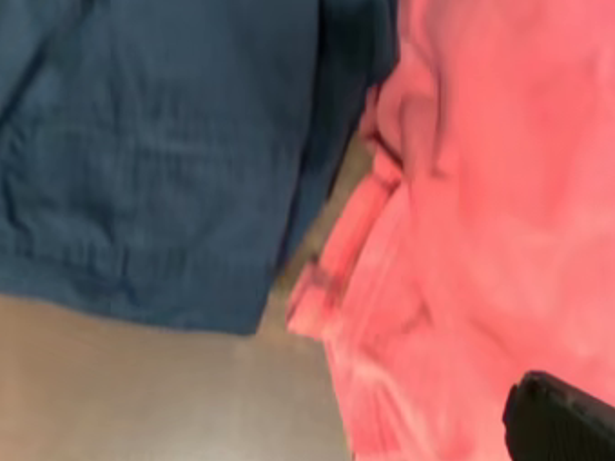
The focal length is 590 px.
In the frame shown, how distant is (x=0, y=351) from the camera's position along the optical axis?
371mm

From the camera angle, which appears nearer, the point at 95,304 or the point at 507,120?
the point at 95,304

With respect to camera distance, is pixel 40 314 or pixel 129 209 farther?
pixel 40 314

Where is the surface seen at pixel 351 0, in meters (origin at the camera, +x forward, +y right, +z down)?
(0.305, 0.022, -0.119)

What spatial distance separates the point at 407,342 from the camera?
362 mm

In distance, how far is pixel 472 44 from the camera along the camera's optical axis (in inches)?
15.36

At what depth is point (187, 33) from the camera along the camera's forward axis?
0.31 meters

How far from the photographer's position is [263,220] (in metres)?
0.29

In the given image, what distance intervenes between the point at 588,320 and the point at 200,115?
0.814 feet

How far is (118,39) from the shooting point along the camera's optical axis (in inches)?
12.36

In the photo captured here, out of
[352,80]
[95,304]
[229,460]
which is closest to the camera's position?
[95,304]

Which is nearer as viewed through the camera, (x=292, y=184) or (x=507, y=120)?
(x=292, y=184)

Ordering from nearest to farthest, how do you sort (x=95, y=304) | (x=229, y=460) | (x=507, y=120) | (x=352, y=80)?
(x=95, y=304), (x=352, y=80), (x=229, y=460), (x=507, y=120)

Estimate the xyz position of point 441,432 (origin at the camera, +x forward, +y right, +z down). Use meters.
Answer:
(0.354, 0.075, 0.114)

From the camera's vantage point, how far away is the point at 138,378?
0.36m

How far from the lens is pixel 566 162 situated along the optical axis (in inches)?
14.79

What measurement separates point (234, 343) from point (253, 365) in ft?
0.06

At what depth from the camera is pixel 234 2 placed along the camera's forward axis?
0.994ft

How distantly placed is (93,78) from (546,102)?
27.5 centimetres

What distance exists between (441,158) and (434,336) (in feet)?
0.36

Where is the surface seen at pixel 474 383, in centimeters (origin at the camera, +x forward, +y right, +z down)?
(35.7, 9.4, 8.7)

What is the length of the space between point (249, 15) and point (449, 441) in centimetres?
26.1

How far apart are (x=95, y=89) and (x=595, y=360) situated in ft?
1.04
